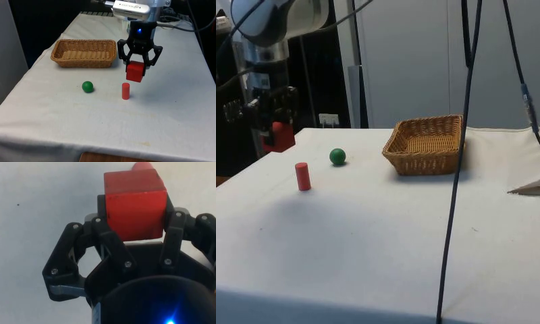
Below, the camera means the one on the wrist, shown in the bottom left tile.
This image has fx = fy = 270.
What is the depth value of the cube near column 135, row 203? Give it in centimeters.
18.9

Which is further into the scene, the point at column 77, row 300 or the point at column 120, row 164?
point at column 77, row 300

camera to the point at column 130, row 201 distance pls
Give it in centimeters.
18.7

